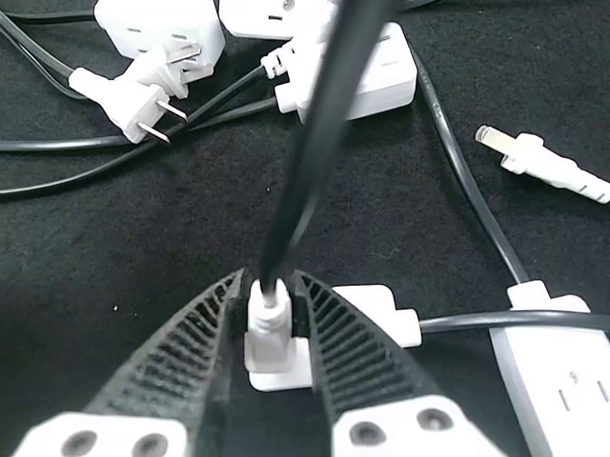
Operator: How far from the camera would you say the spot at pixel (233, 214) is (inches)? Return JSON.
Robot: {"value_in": 6.9}
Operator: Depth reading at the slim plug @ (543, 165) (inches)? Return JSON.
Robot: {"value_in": 6.2}
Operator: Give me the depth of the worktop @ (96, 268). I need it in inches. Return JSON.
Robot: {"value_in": 6.7}
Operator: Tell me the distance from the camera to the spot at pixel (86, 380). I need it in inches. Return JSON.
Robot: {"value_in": 6.1}
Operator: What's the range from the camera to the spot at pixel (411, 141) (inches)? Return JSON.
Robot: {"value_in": 7.1}
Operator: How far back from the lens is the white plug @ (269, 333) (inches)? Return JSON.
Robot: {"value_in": 4.6}
